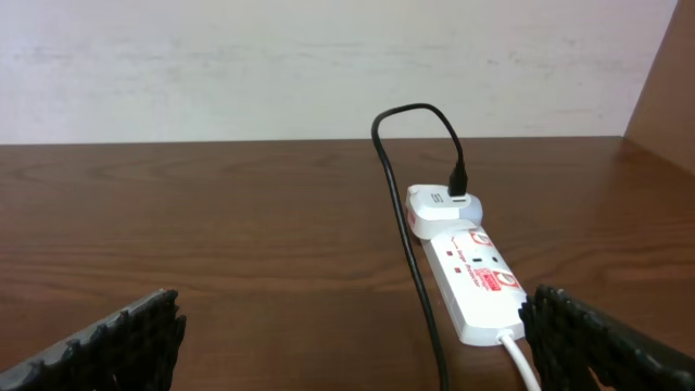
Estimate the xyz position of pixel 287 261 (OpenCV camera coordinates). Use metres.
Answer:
(-0.057, 0.067, 0.350)

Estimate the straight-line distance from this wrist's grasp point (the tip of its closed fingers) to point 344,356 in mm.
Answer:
187

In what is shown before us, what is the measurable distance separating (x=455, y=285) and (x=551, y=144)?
0.434 metres

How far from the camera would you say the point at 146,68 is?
0.537 m

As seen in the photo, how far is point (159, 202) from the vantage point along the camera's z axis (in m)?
0.446

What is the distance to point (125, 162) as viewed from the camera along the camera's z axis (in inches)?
21.59

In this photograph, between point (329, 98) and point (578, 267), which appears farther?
point (329, 98)

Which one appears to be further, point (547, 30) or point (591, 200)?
point (547, 30)

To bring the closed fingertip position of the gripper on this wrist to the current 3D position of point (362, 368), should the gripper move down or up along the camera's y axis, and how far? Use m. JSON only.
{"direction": "down", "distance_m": 0.091}

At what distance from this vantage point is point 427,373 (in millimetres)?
250

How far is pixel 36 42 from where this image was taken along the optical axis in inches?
19.96

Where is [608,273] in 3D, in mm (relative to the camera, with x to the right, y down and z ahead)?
(258, 77, 340)

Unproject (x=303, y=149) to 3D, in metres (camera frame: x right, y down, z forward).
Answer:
(-0.067, -0.073, 0.582)

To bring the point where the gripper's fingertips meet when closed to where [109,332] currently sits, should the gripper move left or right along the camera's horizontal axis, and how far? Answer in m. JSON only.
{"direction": "left", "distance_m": 0.049}

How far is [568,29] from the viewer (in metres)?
0.545

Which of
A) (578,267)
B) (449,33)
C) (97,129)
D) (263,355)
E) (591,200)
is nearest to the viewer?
(263,355)

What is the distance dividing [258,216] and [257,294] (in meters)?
0.123

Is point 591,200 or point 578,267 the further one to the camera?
point 591,200

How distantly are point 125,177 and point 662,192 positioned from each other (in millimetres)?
742

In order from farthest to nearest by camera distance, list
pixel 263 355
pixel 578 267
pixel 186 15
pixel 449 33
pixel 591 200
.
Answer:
pixel 449 33
pixel 186 15
pixel 591 200
pixel 578 267
pixel 263 355

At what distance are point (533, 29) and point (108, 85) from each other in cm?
66.8

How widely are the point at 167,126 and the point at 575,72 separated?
684 millimetres

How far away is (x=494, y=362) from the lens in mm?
256

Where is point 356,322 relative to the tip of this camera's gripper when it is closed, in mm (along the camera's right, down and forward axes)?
(10, 70, 193)

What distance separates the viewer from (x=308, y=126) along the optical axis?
1.988 ft

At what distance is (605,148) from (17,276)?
813 millimetres

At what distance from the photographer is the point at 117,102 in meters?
0.559
